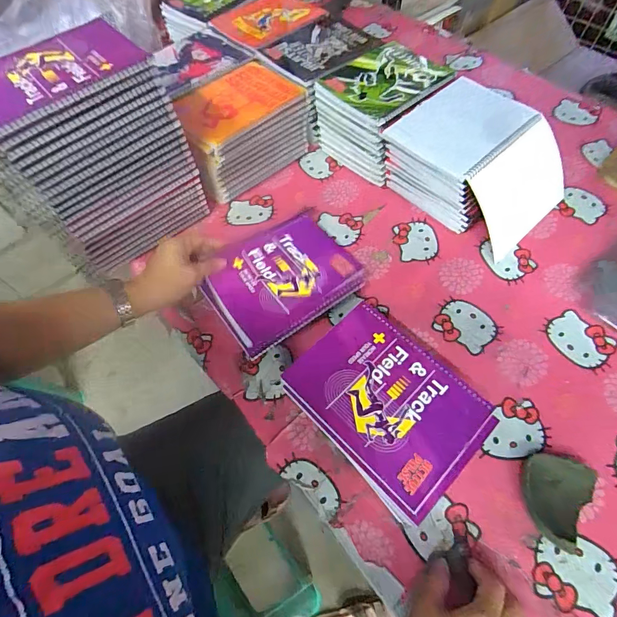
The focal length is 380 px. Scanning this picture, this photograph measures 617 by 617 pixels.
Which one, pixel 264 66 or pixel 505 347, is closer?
pixel 505 347

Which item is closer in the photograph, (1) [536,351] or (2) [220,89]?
(1) [536,351]

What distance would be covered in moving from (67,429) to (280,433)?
10.59 inches

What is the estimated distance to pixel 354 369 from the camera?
44.6cm

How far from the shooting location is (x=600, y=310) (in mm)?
527

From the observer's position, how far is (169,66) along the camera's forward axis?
0.692 m

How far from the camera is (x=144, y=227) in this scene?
59.5cm

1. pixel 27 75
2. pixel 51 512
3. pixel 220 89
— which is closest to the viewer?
pixel 51 512

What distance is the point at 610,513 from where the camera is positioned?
1.342 feet

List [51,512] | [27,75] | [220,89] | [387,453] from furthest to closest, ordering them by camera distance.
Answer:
[220,89]
[27,75]
[387,453]
[51,512]

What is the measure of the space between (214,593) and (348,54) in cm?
86.5

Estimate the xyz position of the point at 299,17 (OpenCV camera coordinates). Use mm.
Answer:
(-19, -592, 766)

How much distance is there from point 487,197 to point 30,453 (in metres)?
0.585

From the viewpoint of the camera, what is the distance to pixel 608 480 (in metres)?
0.425

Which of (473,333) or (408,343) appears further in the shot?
(473,333)

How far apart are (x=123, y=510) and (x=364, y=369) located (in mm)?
282

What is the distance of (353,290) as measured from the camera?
54.8 centimetres

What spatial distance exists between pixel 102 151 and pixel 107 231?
0.122m

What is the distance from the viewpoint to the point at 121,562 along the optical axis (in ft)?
0.705

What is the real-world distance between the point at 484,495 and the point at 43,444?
0.432 meters

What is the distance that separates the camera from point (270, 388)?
50.4 cm

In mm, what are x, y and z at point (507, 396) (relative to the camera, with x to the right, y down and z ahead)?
(254, 113, 480)

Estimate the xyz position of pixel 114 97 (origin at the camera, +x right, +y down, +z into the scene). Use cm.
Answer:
(-23.3, -25.3, 45.1)
